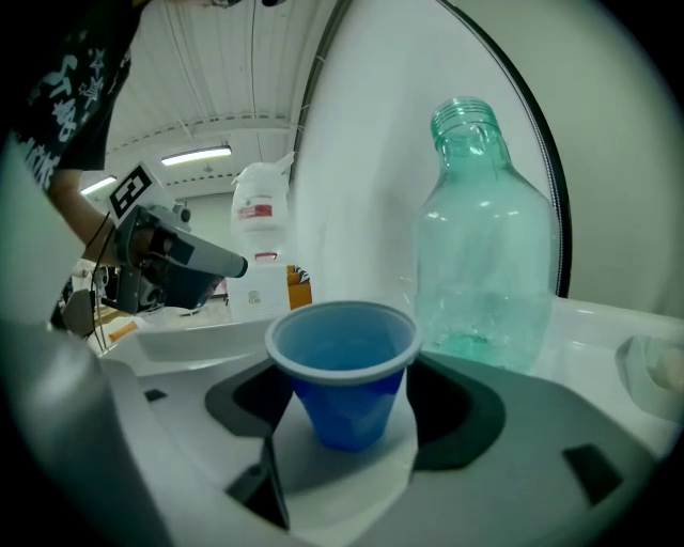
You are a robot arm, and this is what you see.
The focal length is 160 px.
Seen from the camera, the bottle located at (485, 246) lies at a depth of 8.7 cm.
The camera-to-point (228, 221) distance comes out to 332.3 cm.
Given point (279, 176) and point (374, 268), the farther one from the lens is point (279, 176).
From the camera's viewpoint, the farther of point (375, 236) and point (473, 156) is point (375, 236).
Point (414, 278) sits 34.8 cm from the camera.
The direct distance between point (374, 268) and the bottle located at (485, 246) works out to 41.8 cm.
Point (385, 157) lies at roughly 38.3 cm from the camera.
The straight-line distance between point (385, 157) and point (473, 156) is 37.2 cm.
